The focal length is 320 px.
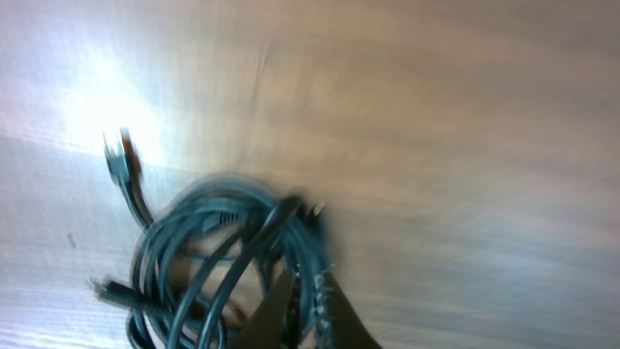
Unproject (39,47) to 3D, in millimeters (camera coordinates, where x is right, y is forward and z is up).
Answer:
(-188, 215, 89)

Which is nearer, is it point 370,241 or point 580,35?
point 370,241

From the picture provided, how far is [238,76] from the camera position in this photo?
0.737ft

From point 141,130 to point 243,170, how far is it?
0.248 ft

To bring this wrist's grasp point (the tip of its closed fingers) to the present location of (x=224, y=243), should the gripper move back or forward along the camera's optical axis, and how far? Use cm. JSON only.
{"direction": "forward", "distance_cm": 11.3}

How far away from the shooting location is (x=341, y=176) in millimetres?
226

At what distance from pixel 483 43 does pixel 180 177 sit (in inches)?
9.77

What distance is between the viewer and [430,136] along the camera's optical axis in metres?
0.233

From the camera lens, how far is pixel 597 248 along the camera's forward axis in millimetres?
239

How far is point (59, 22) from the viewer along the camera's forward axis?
217mm

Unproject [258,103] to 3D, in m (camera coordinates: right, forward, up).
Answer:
(-0.037, 0.225, 0.052)

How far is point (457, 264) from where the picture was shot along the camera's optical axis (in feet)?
0.754

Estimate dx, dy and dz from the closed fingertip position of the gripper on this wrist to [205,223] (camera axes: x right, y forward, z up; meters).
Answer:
(-0.068, 0.112, 0.002)

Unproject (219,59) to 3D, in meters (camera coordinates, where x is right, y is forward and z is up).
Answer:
(-0.065, 0.224, 0.083)

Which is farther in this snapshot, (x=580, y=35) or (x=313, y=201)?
(x=580, y=35)

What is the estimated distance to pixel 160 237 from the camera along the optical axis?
201mm

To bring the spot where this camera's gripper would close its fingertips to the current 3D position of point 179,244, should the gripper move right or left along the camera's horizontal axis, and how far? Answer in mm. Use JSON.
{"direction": "left", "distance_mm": 84}

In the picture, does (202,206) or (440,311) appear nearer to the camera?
(202,206)

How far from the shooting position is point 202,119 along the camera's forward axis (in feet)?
0.725

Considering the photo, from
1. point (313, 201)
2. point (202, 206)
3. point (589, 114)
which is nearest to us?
point (202, 206)

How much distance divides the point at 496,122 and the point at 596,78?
93 mm

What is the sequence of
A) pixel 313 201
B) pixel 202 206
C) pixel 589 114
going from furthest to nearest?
pixel 589 114 → pixel 313 201 → pixel 202 206

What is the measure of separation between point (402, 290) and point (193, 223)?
153 mm

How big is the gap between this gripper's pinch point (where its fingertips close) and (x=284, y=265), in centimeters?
12.5

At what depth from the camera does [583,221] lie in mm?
239

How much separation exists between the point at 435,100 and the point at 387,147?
0.171 ft

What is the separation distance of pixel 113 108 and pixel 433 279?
25.8cm
